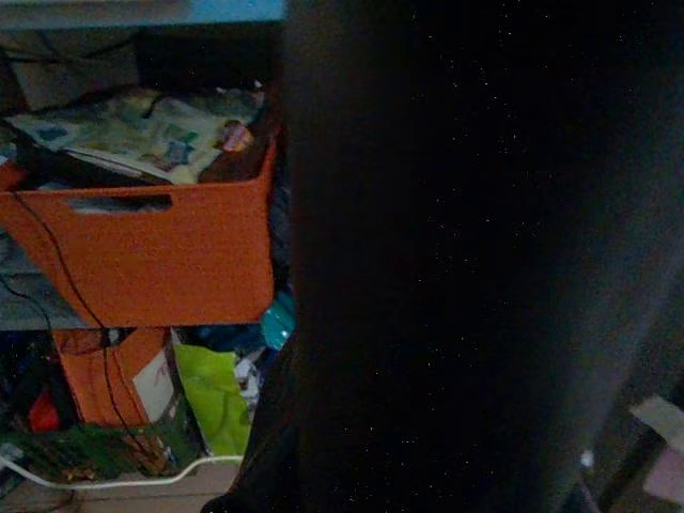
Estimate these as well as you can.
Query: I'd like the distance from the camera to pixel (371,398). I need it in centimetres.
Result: 6.4
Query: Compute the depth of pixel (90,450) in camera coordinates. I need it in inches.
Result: 26.6
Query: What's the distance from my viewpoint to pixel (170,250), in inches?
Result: 16.9
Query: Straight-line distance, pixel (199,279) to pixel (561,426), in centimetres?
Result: 44.2
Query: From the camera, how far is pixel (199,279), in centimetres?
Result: 46.1
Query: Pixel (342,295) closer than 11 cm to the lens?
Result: yes
